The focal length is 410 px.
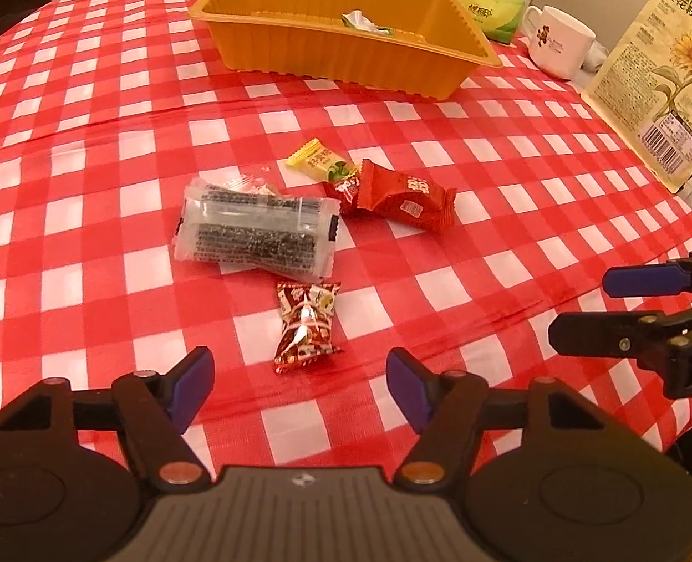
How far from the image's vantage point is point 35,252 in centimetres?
20.3

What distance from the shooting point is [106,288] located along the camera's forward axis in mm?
204

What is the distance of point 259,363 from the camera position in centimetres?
20.0

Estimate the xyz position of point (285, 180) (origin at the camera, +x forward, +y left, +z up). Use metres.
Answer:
(0.270, 0.040, 0.067)

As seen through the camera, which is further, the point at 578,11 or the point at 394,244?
the point at 578,11

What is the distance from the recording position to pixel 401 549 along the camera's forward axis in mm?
46

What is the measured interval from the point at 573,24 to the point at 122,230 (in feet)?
2.032

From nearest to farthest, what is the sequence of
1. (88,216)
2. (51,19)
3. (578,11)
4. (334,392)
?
1. (334,392)
2. (88,216)
3. (51,19)
4. (578,11)

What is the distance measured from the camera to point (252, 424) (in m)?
0.182

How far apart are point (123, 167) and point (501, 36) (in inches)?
20.54

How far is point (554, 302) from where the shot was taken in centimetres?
25.2

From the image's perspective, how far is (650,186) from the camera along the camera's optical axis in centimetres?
37.7

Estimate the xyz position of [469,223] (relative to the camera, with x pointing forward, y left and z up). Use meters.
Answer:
(0.282, -0.088, 0.040)

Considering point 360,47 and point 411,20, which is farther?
point 411,20

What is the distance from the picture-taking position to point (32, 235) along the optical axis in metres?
0.208

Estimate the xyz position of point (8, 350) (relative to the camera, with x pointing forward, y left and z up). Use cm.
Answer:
(17.0, 18.4, -4.3)

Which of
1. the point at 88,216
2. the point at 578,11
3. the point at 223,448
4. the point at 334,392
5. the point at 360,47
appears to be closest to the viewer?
the point at 223,448

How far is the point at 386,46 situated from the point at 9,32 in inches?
20.53

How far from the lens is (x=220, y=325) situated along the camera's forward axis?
0.682ft

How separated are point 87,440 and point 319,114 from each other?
0.916ft

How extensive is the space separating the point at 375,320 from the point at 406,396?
10.7 centimetres

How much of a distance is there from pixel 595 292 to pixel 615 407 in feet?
0.282

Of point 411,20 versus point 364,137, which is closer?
point 364,137
